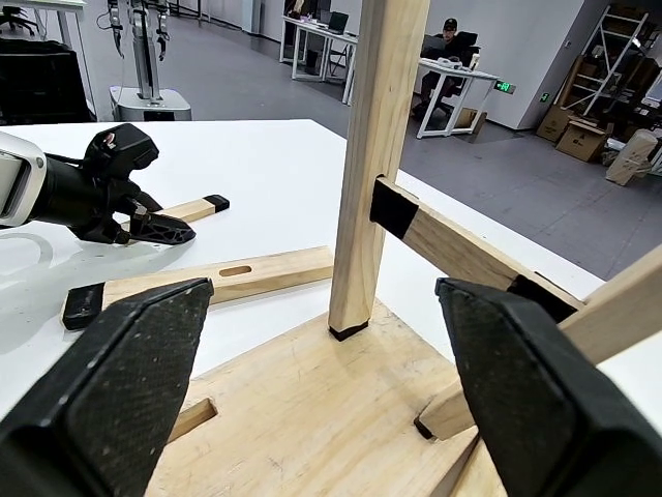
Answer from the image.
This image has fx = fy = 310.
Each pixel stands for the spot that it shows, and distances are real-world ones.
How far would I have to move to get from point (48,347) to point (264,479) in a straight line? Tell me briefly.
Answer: About 7.9 inches.
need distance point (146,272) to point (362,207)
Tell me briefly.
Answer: Somewhere around 9.1 inches.
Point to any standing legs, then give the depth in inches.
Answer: (372,155), 7.6 inches
